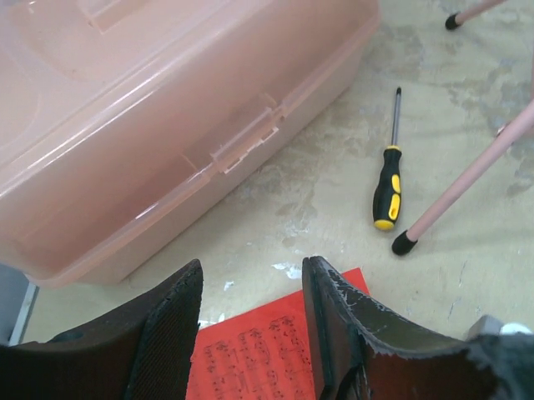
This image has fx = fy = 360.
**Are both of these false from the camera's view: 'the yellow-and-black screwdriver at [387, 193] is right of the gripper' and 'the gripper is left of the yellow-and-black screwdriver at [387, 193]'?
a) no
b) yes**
a)

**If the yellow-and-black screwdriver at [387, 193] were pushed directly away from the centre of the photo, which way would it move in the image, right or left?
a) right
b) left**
a)

